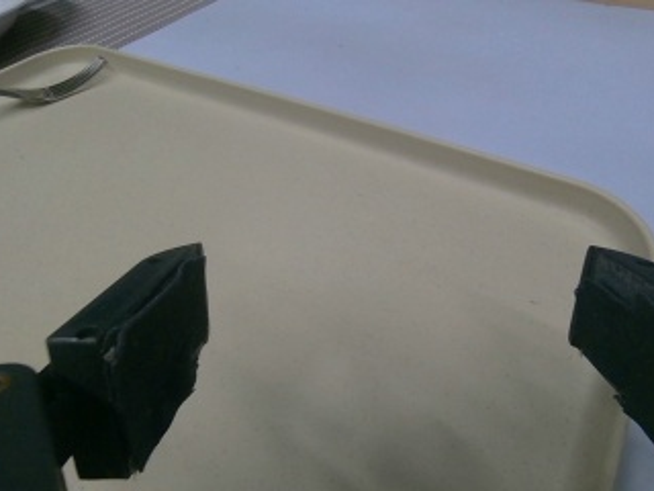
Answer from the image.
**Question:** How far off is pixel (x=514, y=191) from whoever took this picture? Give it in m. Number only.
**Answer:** 0.187

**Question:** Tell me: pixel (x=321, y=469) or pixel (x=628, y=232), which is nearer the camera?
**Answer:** pixel (x=321, y=469)

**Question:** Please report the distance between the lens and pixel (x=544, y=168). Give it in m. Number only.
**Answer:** 0.202

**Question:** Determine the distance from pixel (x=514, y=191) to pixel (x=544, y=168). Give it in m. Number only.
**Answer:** 0.029

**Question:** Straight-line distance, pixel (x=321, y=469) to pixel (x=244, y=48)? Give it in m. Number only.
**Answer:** 0.287

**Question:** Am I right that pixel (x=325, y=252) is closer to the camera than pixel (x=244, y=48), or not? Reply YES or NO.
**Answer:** YES.

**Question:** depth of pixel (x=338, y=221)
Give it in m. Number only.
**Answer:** 0.189

